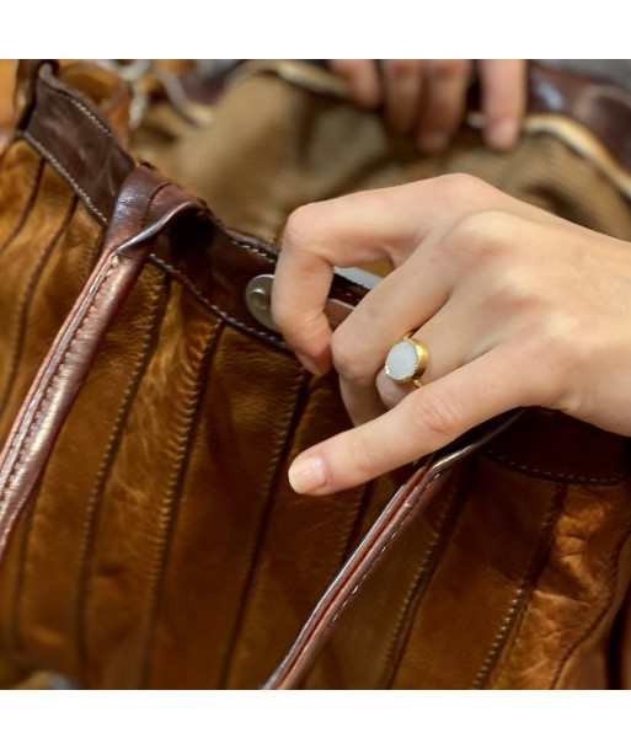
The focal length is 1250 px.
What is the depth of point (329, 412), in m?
0.40
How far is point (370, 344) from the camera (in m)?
0.36
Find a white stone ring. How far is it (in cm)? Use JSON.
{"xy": [406, 360], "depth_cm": 35.7}
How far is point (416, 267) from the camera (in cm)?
35.6
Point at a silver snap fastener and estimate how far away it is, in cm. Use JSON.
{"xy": [261, 299], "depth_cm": 38.6}
